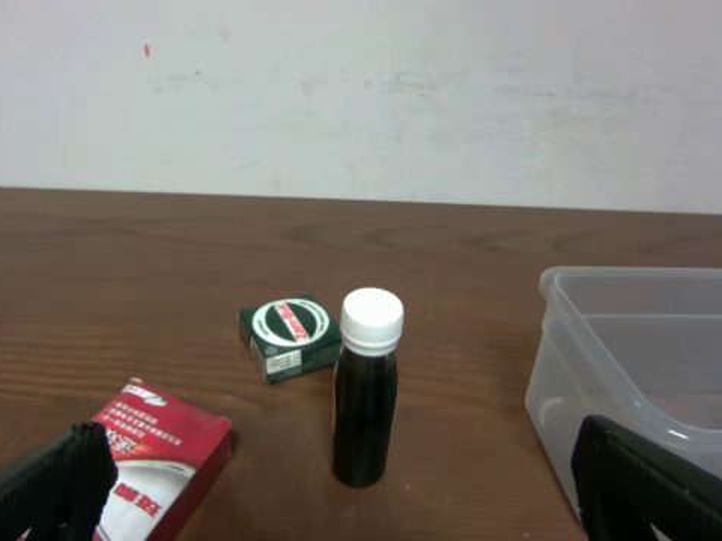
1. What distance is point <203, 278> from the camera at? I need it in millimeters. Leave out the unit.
444
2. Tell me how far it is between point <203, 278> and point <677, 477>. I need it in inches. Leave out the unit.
16.5
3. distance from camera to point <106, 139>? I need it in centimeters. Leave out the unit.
56.6
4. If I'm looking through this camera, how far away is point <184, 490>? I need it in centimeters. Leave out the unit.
23.3
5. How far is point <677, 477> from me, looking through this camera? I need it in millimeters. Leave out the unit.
72
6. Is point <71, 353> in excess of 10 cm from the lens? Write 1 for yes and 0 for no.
1
